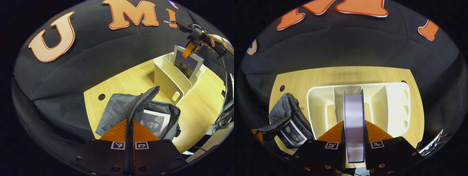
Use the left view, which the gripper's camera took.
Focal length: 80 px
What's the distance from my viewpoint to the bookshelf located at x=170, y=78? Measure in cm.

30.1 centimeters.

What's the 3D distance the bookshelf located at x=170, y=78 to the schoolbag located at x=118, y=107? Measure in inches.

13.2 inches.

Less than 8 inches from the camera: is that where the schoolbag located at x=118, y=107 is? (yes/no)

No.

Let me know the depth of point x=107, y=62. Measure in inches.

20.1 inches.

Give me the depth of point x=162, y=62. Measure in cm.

40.1 centimeters.

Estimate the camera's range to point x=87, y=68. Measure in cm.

48.0 centimeters.

